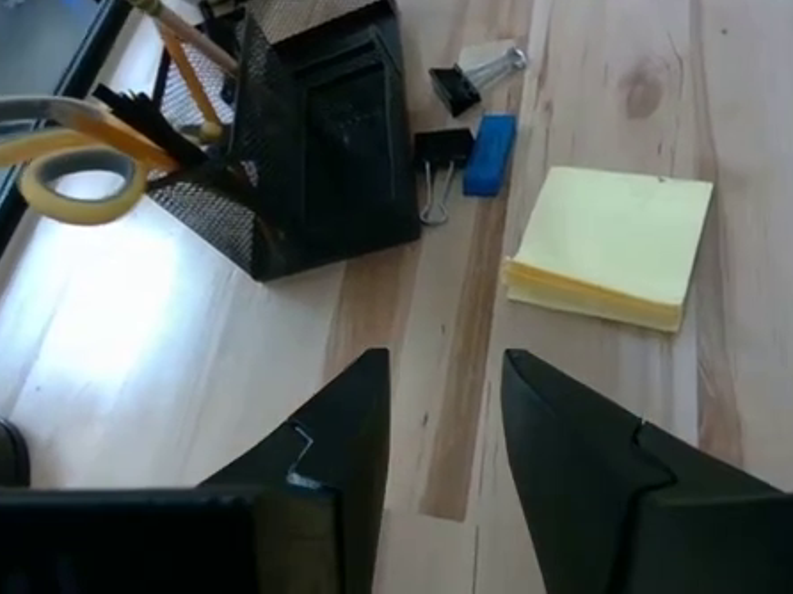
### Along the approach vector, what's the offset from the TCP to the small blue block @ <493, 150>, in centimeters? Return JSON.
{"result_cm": 22.4}

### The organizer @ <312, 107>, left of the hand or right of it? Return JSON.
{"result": "left"}

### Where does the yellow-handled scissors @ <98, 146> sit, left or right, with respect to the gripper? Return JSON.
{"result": "left"}

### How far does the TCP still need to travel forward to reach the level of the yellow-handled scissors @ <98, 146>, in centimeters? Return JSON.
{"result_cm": 13.8}

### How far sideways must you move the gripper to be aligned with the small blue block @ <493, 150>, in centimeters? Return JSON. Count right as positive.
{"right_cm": 3.8}

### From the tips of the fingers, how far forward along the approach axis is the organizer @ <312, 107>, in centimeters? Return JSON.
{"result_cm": 27.2}

